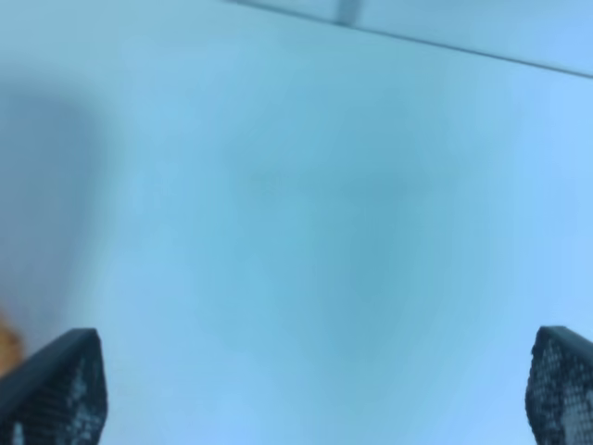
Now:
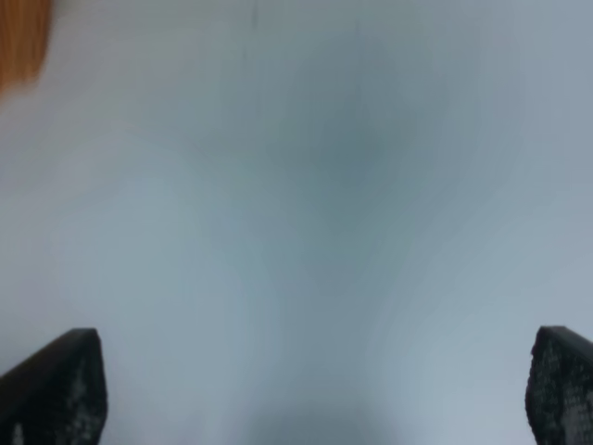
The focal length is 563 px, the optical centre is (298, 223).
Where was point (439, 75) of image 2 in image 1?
out of view
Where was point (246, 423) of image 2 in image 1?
out of view
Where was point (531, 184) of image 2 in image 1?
out of view
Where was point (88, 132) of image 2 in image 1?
out of view
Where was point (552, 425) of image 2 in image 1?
on the gripper
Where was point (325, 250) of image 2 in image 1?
out of view
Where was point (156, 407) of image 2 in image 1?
out of view
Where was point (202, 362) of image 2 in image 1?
out of view
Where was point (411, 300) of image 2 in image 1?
out of view
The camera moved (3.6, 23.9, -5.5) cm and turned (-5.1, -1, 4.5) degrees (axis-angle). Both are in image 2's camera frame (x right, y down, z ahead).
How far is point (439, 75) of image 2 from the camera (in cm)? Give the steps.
Match in image 1: out of view, so can't triangulate
Depth ≈ 37.9 cm
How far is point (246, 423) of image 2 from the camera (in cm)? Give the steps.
Match in image 1: out of view, so can't triangulate
Depth ≈ 39.5 cm
